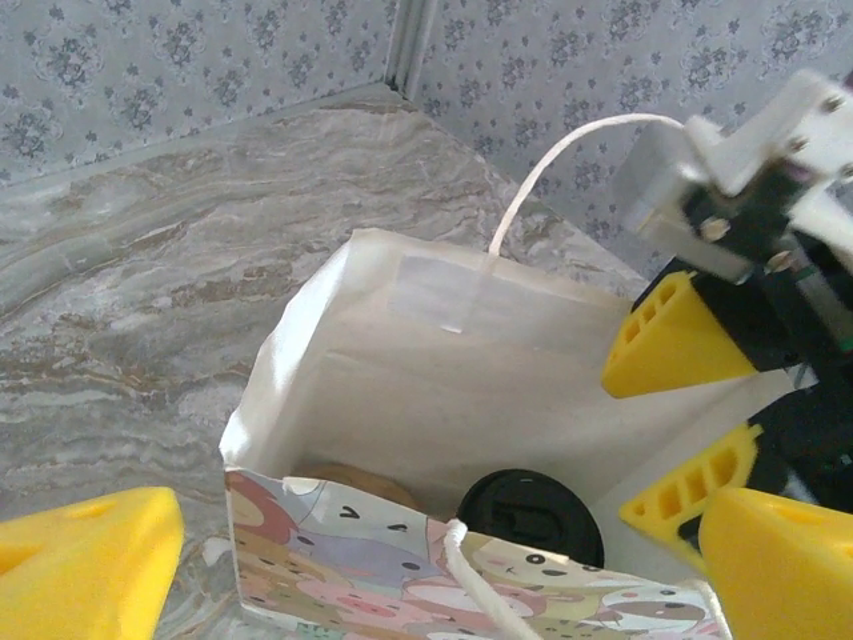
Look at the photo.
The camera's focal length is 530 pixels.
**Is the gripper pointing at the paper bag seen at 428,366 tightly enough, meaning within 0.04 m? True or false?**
false

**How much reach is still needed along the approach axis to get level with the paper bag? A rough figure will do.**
About 0.17 m along the axis.

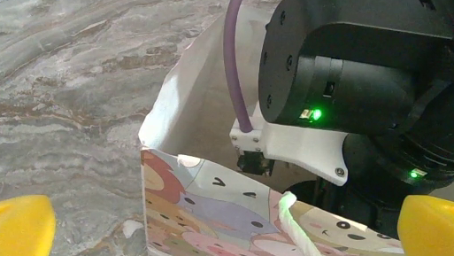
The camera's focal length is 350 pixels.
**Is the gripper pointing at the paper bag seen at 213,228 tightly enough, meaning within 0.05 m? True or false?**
false

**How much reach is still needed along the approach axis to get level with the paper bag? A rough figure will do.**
About 0.08 m along the axis.

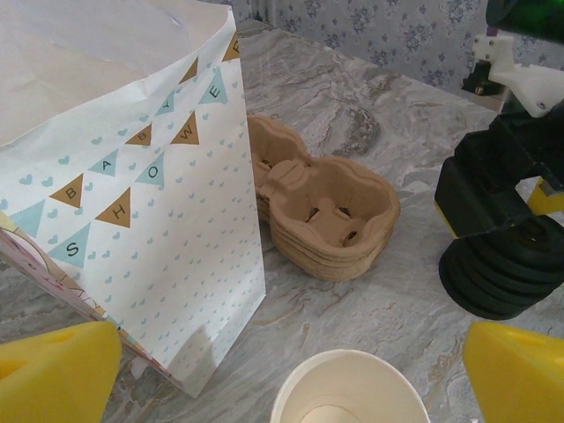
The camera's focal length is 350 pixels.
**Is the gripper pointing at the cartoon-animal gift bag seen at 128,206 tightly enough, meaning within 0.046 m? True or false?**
false

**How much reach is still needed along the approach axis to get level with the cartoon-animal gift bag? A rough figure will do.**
About 0.06 m along the axis.

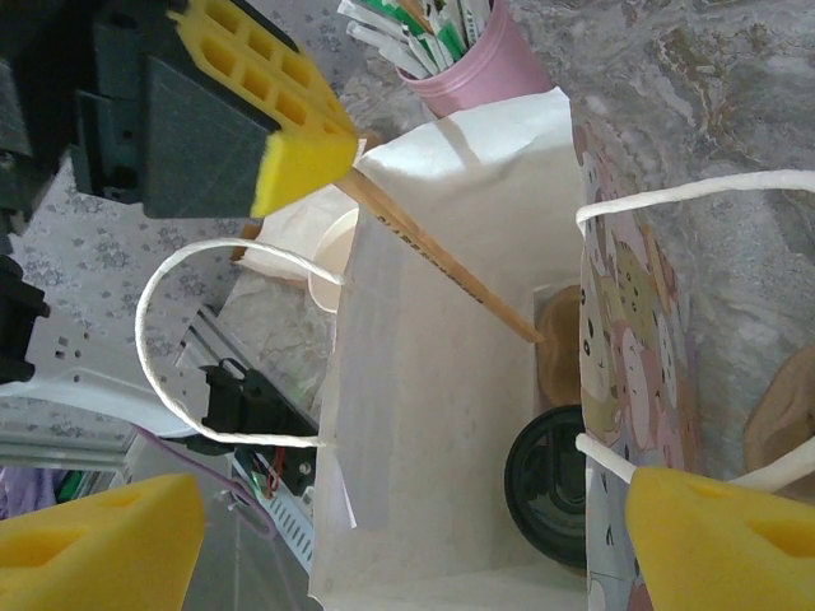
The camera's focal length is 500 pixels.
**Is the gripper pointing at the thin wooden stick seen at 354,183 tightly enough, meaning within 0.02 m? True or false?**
false

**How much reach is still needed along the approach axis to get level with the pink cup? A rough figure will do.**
About 0.41 m along the axis.

